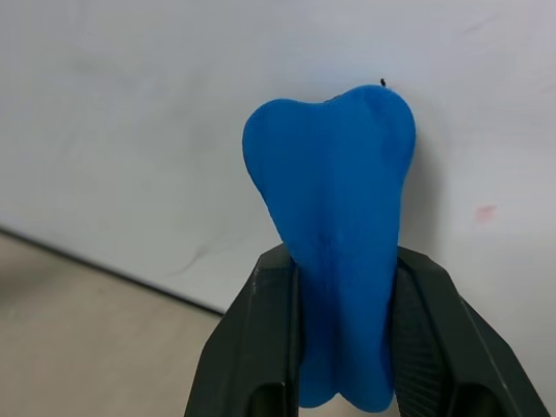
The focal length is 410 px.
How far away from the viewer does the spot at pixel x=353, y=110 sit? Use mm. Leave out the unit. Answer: 82
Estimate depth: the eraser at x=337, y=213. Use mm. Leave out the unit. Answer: 82
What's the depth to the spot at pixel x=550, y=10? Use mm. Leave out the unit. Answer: 76
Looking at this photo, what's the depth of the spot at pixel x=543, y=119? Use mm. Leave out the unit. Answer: 88
